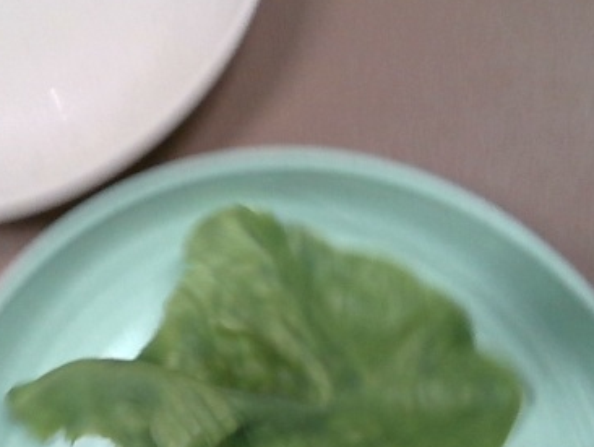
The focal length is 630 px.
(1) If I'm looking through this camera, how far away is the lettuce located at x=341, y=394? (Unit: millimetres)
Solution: 165 mm or so.
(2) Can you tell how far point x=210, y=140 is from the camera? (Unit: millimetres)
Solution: I'd estimate 199 mm.
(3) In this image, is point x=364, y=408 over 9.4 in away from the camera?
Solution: No.
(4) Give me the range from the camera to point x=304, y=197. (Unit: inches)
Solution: 6.9 in.
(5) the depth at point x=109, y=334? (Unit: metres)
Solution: The camera is 0.174 m from point x=109, y=334.
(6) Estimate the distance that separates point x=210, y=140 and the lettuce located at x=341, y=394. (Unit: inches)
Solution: I get 3.5 in.
